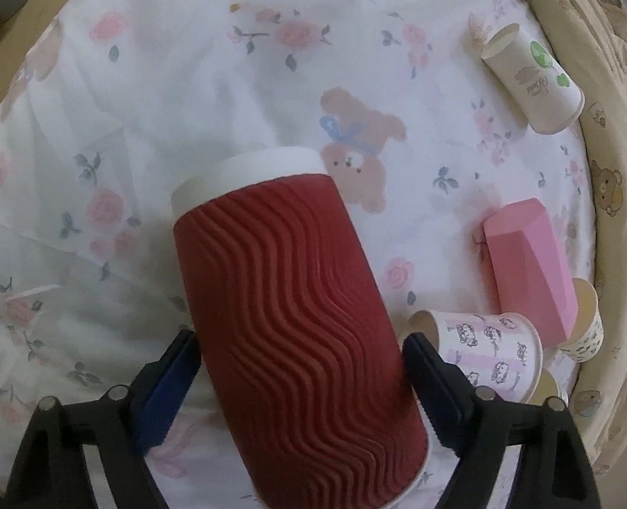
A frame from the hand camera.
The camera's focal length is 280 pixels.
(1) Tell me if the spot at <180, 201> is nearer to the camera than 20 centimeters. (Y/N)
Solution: Y.
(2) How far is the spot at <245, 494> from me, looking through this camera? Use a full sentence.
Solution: The distance between the lens and the spot at <245, 494> is 13.5 centimeters.
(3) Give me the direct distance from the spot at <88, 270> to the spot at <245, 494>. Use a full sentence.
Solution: The segment joining the spot at <88, 270> and the spot at <245, 494> has a length of 16.9 centimeters.
